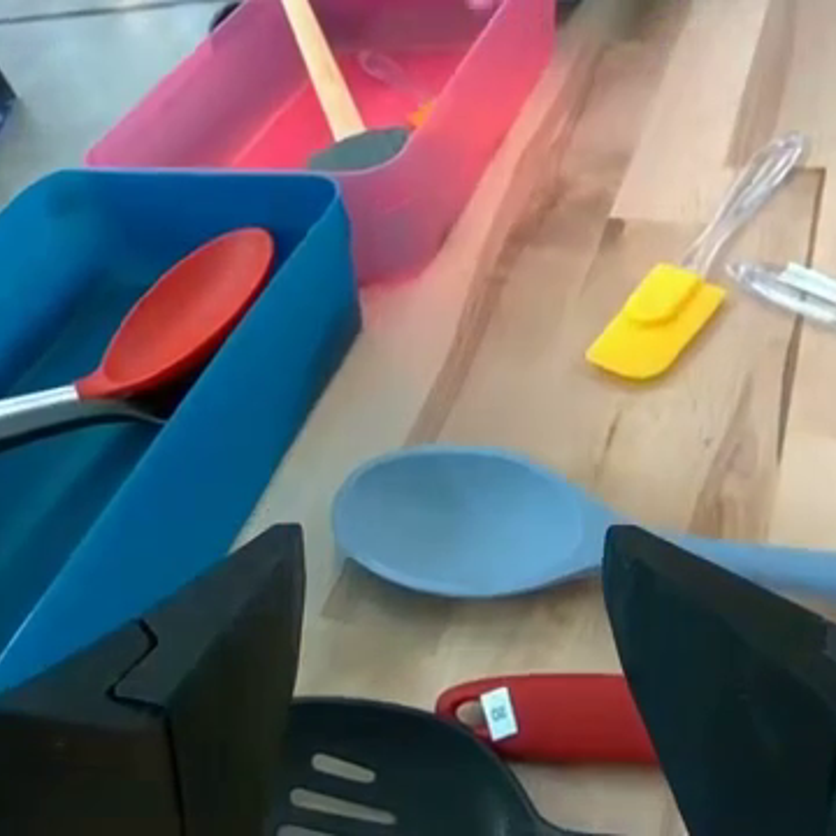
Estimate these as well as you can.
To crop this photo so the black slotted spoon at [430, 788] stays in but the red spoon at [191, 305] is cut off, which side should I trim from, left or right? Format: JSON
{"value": "left"}
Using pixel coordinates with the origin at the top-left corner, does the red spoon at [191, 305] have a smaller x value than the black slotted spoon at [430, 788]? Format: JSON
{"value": "yes"}
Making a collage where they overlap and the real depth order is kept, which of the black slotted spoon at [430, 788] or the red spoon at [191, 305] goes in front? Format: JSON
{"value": "the black slotted spoon"}
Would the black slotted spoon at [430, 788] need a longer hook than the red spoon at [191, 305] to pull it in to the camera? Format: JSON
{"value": "no"}
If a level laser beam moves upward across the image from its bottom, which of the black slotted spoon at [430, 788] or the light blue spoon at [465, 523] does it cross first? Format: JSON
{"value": "the black slotted spoon"}
